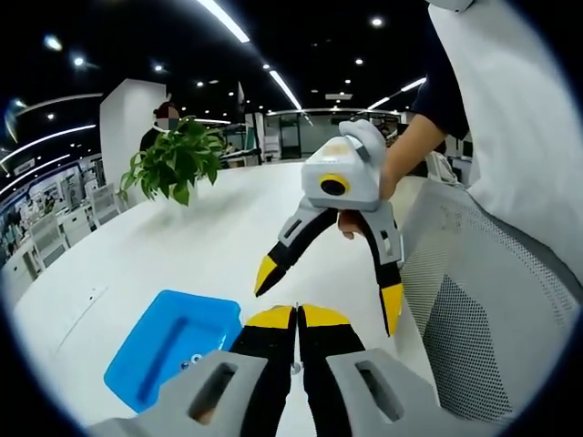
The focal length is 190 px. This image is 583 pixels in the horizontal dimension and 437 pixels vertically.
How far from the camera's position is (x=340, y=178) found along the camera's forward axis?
0.513 feet

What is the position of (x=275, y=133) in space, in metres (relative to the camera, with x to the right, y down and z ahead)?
(-0.586, -2.510, 5.225)

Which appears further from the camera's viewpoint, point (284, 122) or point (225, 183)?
point (284, 122)

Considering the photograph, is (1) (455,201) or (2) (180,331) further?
(1) (455,201)

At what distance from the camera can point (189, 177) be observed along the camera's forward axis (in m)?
0.520

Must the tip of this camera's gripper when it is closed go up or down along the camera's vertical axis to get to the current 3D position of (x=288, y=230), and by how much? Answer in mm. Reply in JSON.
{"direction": "up", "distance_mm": 45}

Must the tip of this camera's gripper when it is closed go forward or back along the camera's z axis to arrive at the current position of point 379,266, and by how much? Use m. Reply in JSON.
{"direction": "forward", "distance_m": 0.048}

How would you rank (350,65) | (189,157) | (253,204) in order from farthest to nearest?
1. (350,65)
2. (253,204)
3. (189,157)

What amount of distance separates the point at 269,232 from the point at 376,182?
332 millimetres

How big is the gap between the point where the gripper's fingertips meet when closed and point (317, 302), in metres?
0.148

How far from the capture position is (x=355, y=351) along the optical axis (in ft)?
0.185

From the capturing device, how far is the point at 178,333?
0.615 ft

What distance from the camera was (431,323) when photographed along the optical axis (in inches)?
7.57

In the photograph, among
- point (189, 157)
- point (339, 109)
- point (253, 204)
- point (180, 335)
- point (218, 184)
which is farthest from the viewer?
point (339, 109)

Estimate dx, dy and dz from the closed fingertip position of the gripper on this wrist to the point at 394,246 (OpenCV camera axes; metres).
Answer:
(0.091, -0.033, 0.049)

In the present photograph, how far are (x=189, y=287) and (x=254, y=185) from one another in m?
0.739

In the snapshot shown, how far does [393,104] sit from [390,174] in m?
6.155

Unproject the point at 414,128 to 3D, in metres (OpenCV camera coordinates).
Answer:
(0.172, -0.130, 0.215)

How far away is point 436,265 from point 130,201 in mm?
3246

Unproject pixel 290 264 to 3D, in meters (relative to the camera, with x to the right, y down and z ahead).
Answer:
(-0.006, 0.052, 0.216)

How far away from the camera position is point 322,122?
5116mm

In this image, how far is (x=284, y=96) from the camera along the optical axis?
467.5cm

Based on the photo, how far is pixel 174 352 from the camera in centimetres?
15.8

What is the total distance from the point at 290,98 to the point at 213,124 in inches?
90.08

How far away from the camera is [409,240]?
12.03 inches

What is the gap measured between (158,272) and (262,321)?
0.352 metres

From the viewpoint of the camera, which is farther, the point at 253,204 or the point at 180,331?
the point at 253,204
